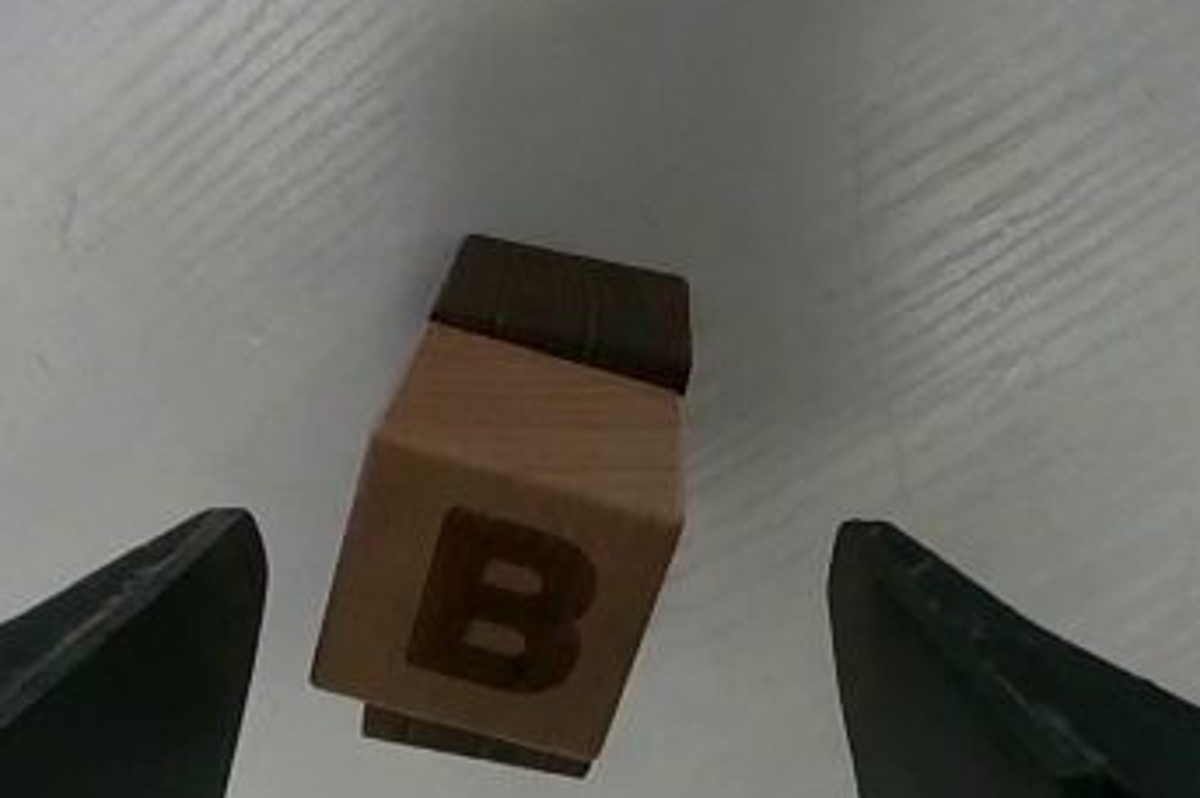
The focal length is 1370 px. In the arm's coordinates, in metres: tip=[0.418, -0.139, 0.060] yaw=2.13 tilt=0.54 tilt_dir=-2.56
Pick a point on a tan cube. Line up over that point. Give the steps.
Tan cube: at (519, 509)
Where the gripper would land: (543, 543)
Offset right in the image ≈ -0.001 m
Offset up in the image ≈ 0.014 m
Image right, in the arm's axes = (cos(yaw), sin(yaw)) = (cos(2.13), sin(2.13)) = (-0.531, 0.848)
Image up, in the arm's axes = (-sin(yaw), cos(yaw)) = (-0.848, -0.531)
Move = offset right × image right + offset up × image up = -0.001 × (-0.531, 0.848) + 0.014 × (-0.848, -0.531) = (-0.011, -0.008) m
New position = tip + move = (0.418, -0.139) + (-0.011, -0.008) = (0.407, -0.147) m
Distance to move = √((-0.011)² + (-0.008)²) = 0.014 m
Lined up before the move (within 0.02 m)? 0.014 < 0.02, so yes
